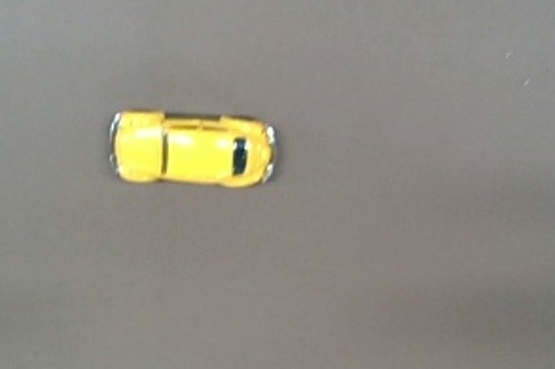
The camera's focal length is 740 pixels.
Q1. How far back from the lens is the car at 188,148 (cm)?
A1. 47.6 cm

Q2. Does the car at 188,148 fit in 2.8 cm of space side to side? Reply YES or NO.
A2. NO

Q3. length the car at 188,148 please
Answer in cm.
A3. 10.9 cm

